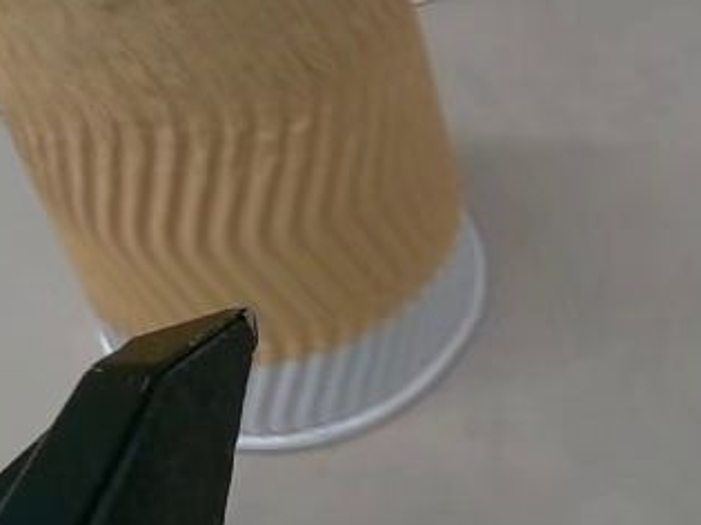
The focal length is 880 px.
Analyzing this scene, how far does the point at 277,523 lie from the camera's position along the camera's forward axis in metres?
0.13

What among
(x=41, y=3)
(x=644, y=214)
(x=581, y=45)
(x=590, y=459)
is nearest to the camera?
(x=41, y=3)

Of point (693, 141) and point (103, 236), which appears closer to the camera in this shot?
point (103, 236)

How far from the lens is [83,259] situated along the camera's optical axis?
13.6 cm

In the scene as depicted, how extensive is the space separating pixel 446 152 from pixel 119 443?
10.7cm

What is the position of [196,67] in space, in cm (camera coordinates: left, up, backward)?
(1.8, 2.4, -11.2)

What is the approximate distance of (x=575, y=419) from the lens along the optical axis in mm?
136

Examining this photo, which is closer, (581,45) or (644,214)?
(644,214)

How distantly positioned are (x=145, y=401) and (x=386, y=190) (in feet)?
0.22

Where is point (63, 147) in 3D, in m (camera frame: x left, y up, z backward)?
(0.037, 0.015, -0.120)

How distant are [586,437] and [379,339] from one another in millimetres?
37

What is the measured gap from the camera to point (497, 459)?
134 millimetres

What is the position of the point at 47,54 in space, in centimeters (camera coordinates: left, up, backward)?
(3.6, 2.5, -11.2)

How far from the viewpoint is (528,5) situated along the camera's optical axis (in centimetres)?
21.8

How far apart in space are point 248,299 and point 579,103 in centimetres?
9.6

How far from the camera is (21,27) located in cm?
11.1

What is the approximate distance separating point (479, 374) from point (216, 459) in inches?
2.50

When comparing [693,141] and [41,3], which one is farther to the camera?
[693,141]

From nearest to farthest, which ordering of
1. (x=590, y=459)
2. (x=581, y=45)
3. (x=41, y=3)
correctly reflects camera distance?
(x=41, y=3) < (x=590, y=459) < (x=581, y=45)

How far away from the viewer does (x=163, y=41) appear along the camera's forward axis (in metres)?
0.11

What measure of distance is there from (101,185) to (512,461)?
72 millimetres

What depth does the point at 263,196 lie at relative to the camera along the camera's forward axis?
12.3 cm

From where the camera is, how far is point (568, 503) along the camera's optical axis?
12.6 centimetres
